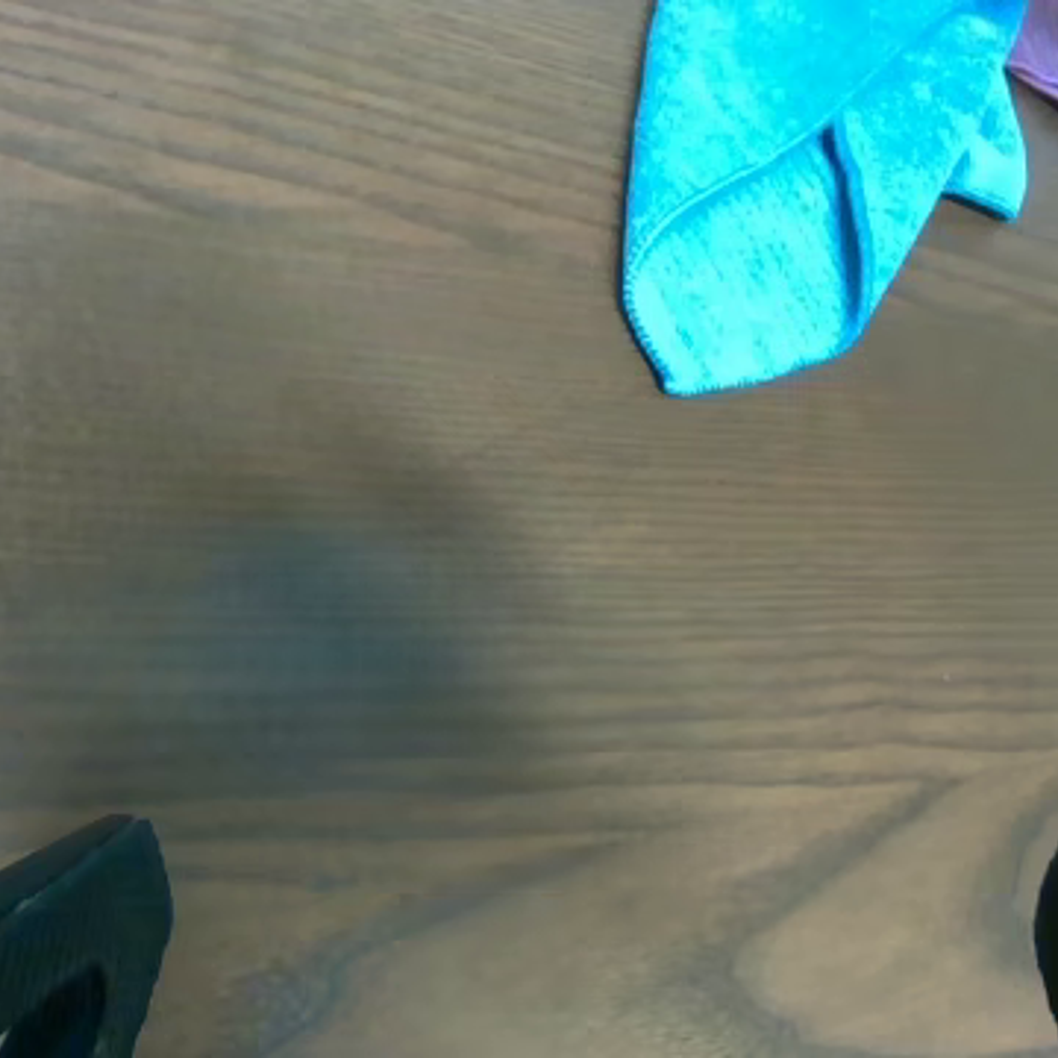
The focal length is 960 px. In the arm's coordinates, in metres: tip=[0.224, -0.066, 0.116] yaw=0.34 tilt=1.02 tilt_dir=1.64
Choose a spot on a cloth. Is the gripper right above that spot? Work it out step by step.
Cloth: pixel (827, 116)
Where the gripper would land: (338, 963)
Error right in the picture ≈ 0.149 m
Error up in the picture ≈ 0.319 m
Picture right, in the arm's axes = (cos(yaw), sin(yaw)) = (cos(0.34), sin(0.34)) = (0.943, 0.333)
Picture up, in the arm's axes = (-sin(yaw), cos(yaw)) = (-0.333, 0.943)
Move = error right × picture right + error up × picture up = 0.149 × (0.943, 0.333) + 0.319 × (-0.333, 0.943) = (0.034, 0.350) m
Goal = tip + move = (0.224, -0.066) + (0.034, 0.350) = (0.258, 0.284) m
Length of the move = √(0.034² + 0.350²) = 0.352 m
Lined up (within 0.02 m)? 0.352 ≥ 0.02, so no
